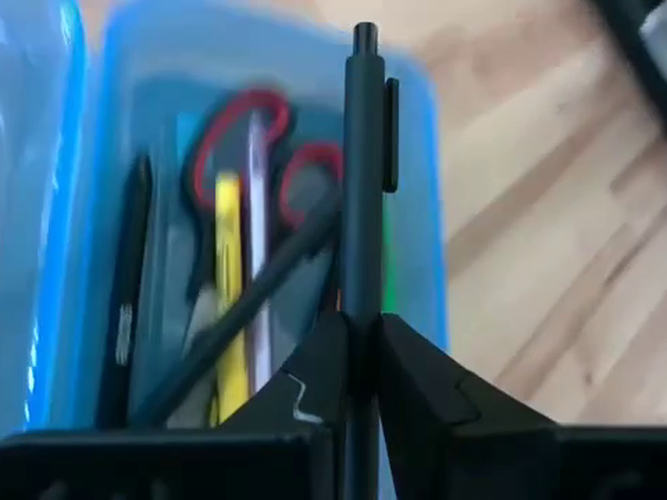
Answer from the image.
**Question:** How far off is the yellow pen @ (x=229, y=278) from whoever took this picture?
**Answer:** 7 in

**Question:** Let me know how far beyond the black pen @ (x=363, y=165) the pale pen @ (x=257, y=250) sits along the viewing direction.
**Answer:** 3 in

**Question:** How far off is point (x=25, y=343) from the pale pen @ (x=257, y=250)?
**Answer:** 4 in

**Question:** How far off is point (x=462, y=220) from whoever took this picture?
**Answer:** 10 in

